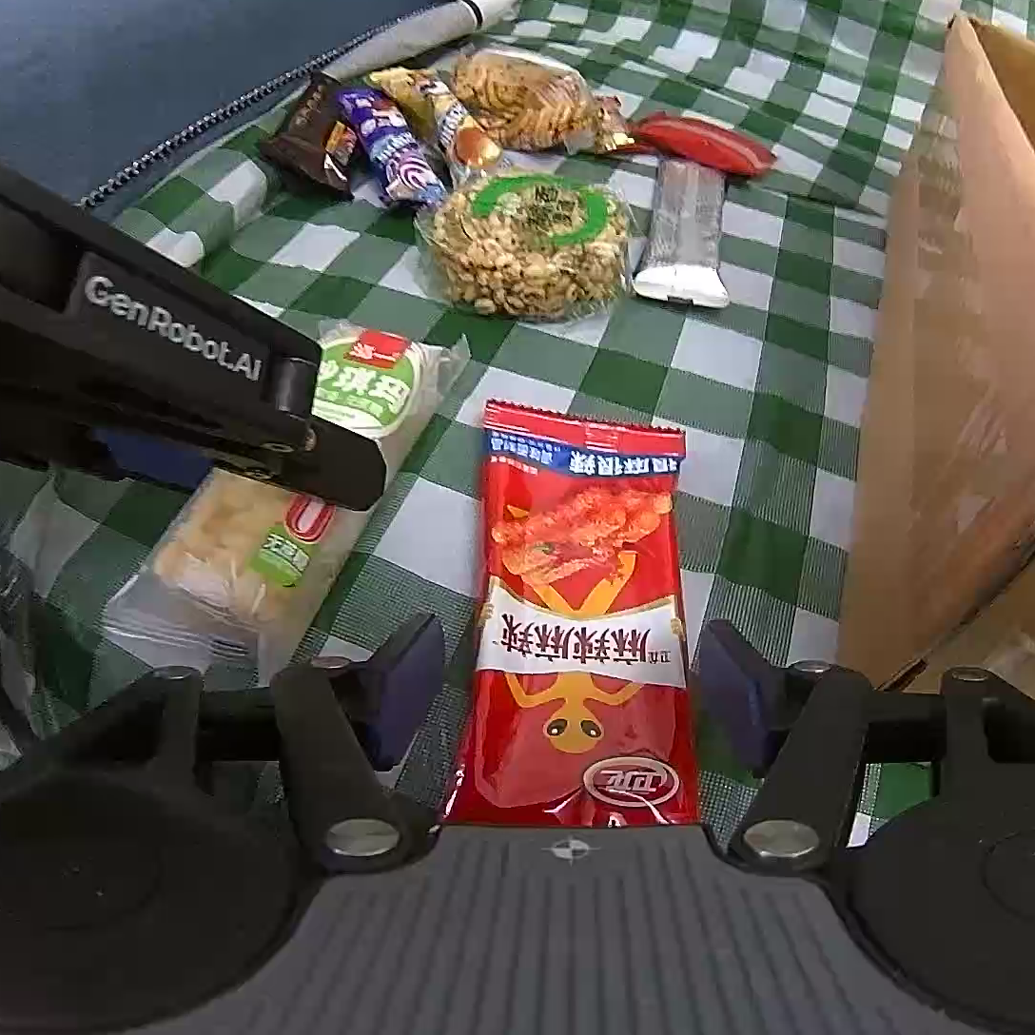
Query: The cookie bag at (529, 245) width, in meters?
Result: 0.085 meters
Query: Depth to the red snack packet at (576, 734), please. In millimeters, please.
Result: 143 millimeters
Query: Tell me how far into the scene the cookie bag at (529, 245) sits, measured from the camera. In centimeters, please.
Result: 26.7 centimeters
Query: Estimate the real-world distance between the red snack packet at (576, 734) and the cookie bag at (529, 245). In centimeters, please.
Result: 19.0 centimeters
